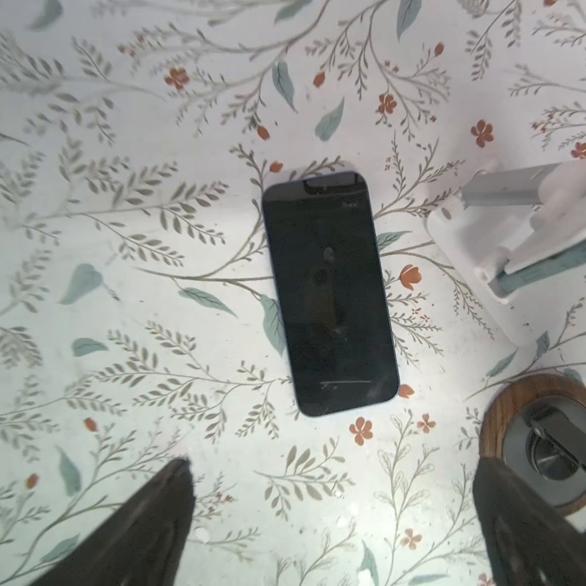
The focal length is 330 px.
width (the dark phone at (330, 291)) = 0.071 meters
depth reading for the dark phone at (330, 291) = 0.218 meters
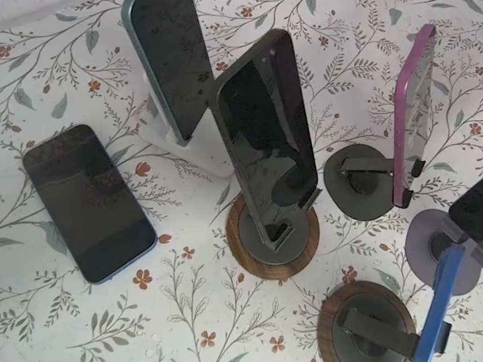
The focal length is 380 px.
depth reading for the wooden-base stand at (367, 356) = 0.336 meters
